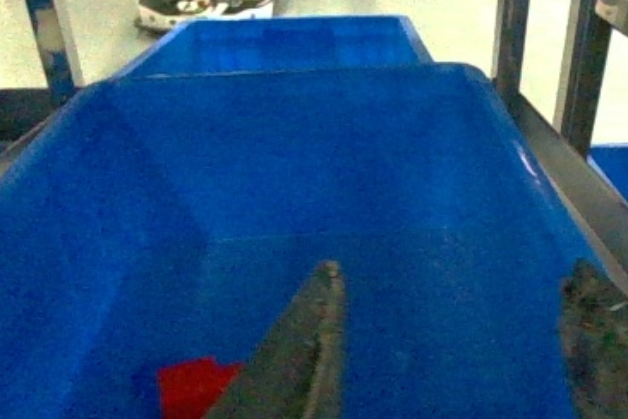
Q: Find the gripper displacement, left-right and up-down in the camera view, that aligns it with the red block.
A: 5.5 in to the left; 11.6 in down.
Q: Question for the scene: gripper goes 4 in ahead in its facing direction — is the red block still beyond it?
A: Yes.
